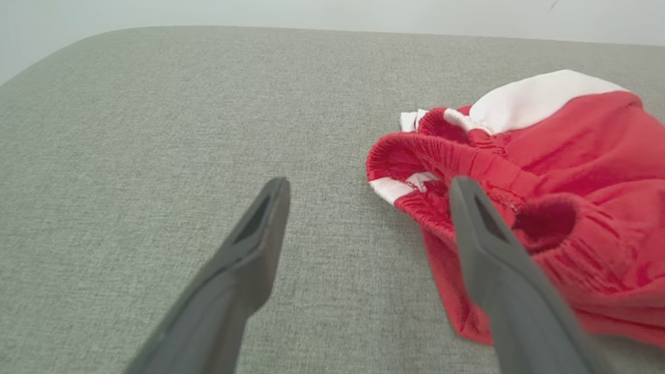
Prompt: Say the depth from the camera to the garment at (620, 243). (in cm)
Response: Its depth is about 11.3 cm.

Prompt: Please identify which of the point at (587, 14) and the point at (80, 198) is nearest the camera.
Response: The point at (80, 198) is closer to the camera.

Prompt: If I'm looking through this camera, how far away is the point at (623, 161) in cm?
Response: Its depth is about 17.9 cm.

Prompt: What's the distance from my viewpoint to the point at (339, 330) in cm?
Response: Depth: 16.9 cm.

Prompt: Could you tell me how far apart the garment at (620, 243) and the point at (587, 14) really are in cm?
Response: approx 58.3 cm

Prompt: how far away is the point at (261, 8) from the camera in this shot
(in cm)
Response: Approximately 59.1 cm.

